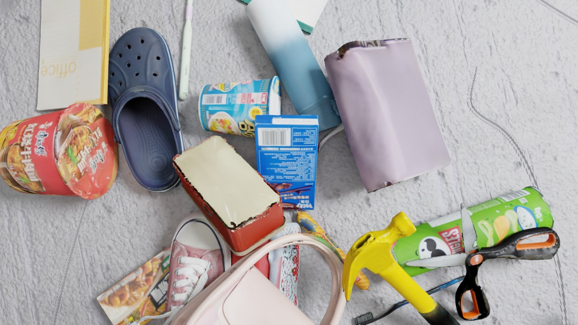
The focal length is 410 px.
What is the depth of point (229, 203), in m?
0.527
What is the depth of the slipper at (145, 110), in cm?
61.4
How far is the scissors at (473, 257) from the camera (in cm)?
57.3
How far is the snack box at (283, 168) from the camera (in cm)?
59.2
